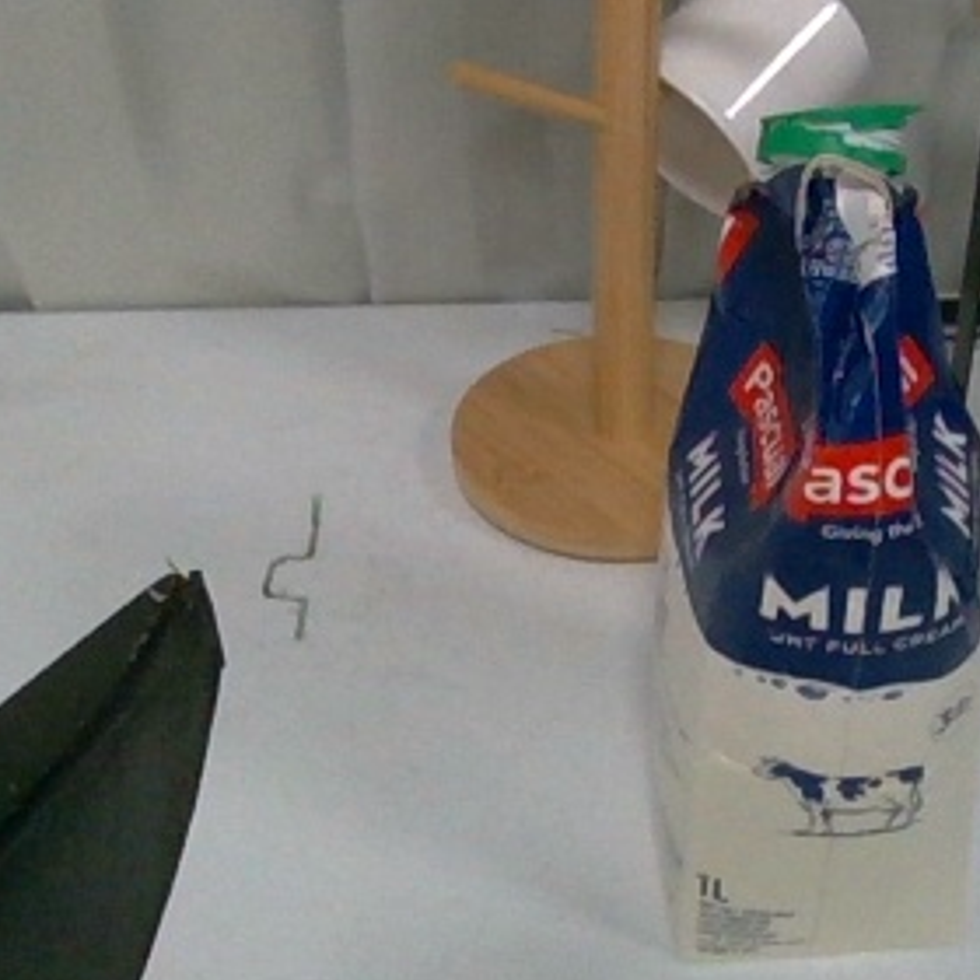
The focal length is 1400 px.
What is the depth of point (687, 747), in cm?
31.5
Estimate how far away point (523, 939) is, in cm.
35.5
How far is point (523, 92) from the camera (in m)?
0.421
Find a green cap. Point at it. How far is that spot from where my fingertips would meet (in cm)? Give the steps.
Where the fingertips would meet: at (762, 588), depth ≈ 10.2 cm
Green cap: at (852, 131), depth ≈ 27.9 cm
Forward = object depth - fingertip depth = 27.9 - 10.2 = 17.7 cm
Right of the fingertips ≈ 3.3 cm
Down from the fingertips ≈ -5.4 cm
Straight-line distance = √(forward² + right² + down²) = √(17.7² + 3.3² + (-5.4)²) = 18.8 cm
